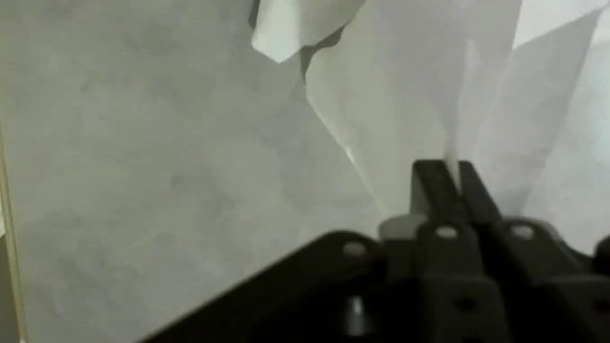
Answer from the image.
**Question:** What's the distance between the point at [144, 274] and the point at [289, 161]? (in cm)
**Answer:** 17.9

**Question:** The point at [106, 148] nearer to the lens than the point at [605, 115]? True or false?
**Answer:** False.

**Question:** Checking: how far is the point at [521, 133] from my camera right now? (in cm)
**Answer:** 36.0

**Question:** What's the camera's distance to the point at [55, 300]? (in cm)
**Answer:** 58.3

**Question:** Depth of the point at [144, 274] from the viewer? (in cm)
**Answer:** 53.2

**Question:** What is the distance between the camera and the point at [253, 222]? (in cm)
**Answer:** 46.6

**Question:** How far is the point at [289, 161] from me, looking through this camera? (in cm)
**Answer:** 42.8

